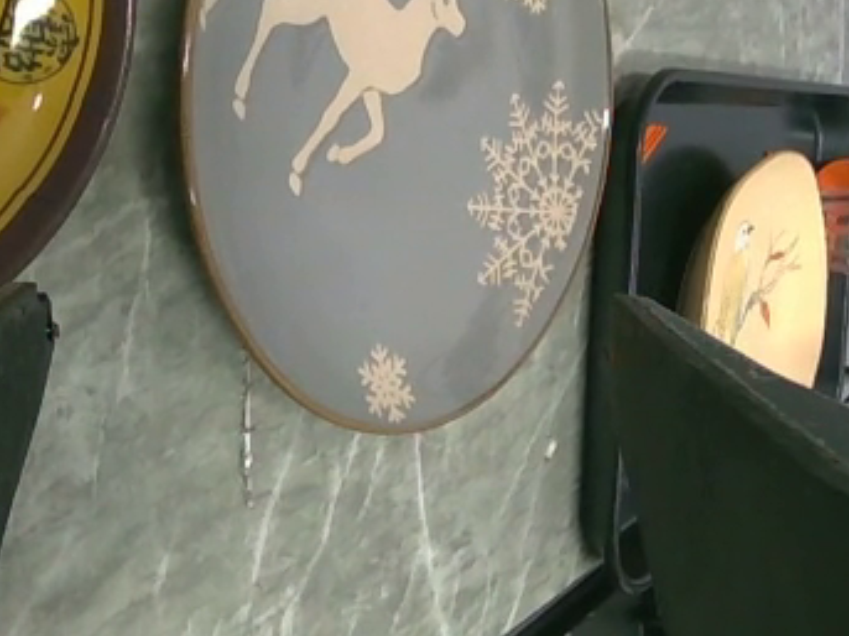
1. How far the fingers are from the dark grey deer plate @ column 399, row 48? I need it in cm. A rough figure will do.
about 17cm
